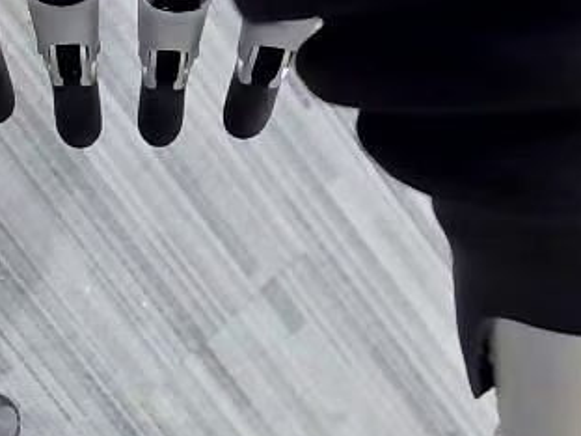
> Checking: how far is the spot at (416, 414) from the floor at (192, 284)? (in meters)
About 0.354 m apart.
> What's the z-distance of the floor at (192, 284) from the camera? (in meters)
It's roughly 0.656 m from the lens.
> what depth is the spot at (81, 237) at
(in meters)
It's 0.604 m away.
> Need to know if the spot at (84, 118) is further from the camera than the spot at (416, 414). (Y/N)
N.
